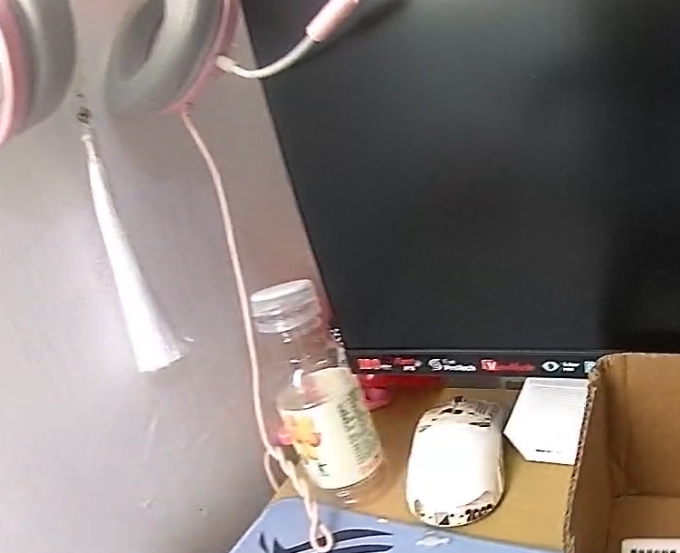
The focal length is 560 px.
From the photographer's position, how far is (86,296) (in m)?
0.319

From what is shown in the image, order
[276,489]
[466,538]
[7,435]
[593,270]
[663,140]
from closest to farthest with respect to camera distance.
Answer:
[663,140], [593,270], [7,435], [466,538], [276,489]

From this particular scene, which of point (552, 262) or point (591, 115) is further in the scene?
point (552, 262)

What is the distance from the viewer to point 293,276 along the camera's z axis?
471 mm

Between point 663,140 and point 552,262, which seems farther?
point 552,262

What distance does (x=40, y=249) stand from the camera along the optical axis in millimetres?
293

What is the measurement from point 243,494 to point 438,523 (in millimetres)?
170

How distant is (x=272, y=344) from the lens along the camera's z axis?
0.349m

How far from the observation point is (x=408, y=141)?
25.9 centimetres

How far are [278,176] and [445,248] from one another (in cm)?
21.3

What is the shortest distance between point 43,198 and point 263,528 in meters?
0.259

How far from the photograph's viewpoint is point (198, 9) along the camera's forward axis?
0.277 metres

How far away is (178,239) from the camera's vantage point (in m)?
0.379

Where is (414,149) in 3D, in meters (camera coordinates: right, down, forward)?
(0.033, -0.061, 0.260)

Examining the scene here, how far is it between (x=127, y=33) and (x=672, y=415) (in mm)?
391

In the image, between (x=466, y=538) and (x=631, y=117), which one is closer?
(x=631, y=117)

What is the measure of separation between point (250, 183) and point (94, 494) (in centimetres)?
24.7

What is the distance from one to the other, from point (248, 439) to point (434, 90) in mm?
298

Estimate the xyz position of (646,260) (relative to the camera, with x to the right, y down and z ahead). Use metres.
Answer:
(0.138, -0.012, 0.229)

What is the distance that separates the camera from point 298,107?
27.6 cm

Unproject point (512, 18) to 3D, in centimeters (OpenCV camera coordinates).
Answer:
(6.4, -11.2, 21.0)

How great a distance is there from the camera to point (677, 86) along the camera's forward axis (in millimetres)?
190

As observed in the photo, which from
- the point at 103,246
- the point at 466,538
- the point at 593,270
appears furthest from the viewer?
the point at 103,246
